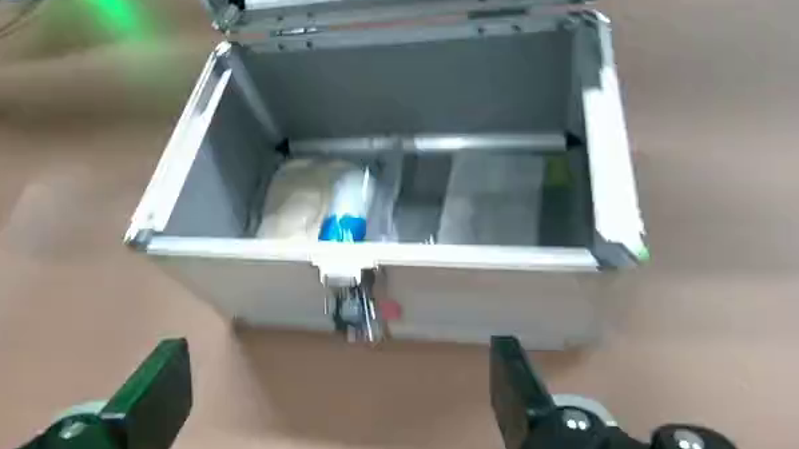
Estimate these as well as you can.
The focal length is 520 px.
### Along the approach direction, how far is the case at [386, 300] past the fingertips?
11.1 cm

### How big is the sideways gap from the hand to the case at [386, 300], and which way?
Right: 1.5 cm

